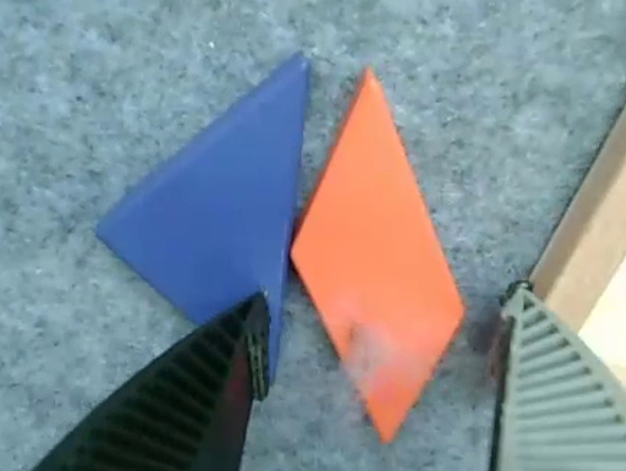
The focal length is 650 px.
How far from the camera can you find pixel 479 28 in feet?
0.351

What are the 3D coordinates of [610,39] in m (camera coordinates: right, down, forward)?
(0.049, -0.032, 0.108)

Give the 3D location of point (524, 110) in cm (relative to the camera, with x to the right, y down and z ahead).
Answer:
(3.7, -2.2, 11.3)

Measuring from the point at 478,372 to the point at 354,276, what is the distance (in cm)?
4.0

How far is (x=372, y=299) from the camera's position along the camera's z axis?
0.391 ft

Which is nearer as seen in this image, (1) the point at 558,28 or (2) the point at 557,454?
(2) the point at 557,454

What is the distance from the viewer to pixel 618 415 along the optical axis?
0.296 ft

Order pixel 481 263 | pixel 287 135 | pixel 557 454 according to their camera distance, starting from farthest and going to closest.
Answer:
pixel 481 263
pixel 287 135
pixel 557 454

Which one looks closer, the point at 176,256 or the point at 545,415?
the point at 545,415

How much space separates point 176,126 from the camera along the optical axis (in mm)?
113

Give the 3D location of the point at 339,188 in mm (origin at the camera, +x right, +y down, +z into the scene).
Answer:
(5, -8, 110)

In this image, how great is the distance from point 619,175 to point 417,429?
0.069 meters

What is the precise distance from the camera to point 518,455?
0.277 feet

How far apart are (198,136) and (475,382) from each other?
0.077 metres

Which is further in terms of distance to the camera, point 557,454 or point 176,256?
point 176,256

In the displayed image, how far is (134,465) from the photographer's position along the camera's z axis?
0.287 feet

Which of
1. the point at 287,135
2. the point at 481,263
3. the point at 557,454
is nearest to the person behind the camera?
the point at 557,454

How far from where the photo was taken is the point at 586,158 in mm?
117

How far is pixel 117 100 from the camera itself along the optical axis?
0.110m

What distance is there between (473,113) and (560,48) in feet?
0.056

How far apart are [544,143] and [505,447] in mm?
55

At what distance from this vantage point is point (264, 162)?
0.108 metres

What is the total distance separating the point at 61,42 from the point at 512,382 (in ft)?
0.292
